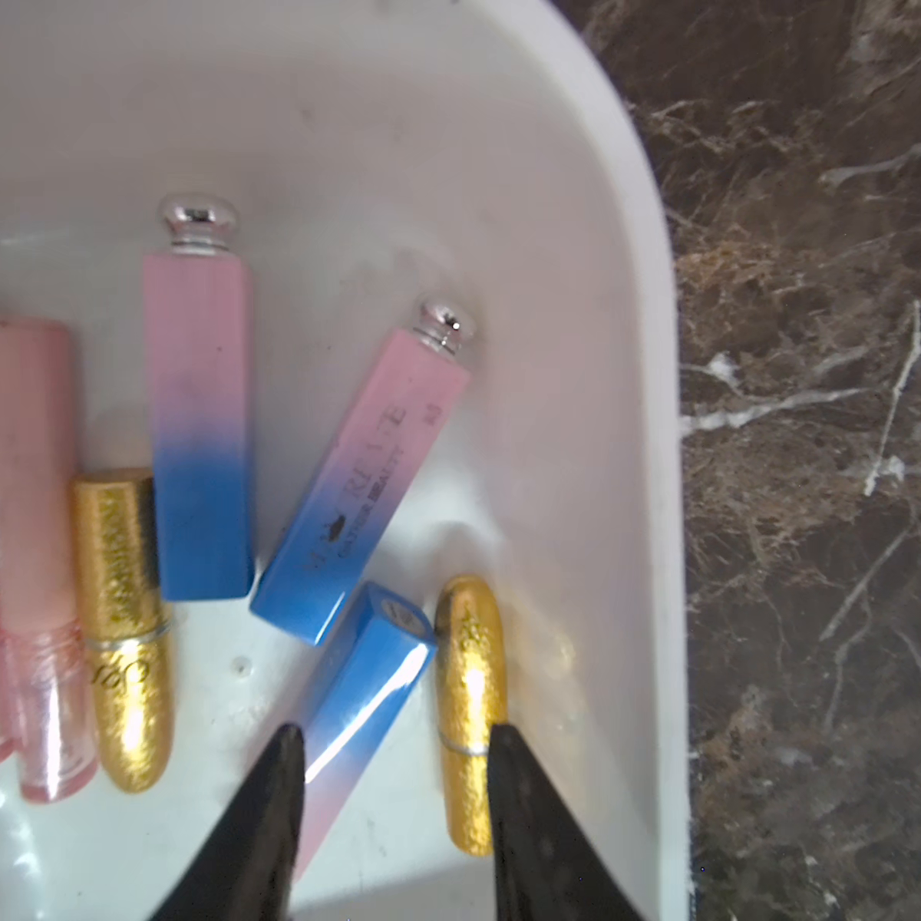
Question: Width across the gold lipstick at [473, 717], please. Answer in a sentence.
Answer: Measured across, the gold lipstick at [473, 717] comes to 0.7 inches.

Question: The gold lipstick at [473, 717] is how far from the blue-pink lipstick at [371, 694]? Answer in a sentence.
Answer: In the real scene, the blue-pink lipstick at [371, 694] and the gold lipstick at [473, 717] are separated by 1.1 inches, point to point.

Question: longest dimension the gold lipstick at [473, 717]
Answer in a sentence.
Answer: End to end, the gold lipstick at [473, 717] spans about 2.7 inches.

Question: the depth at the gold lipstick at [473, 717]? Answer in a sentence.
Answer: From the lens, the gold lipstick at [473, 717] is about 5.1 inches away.

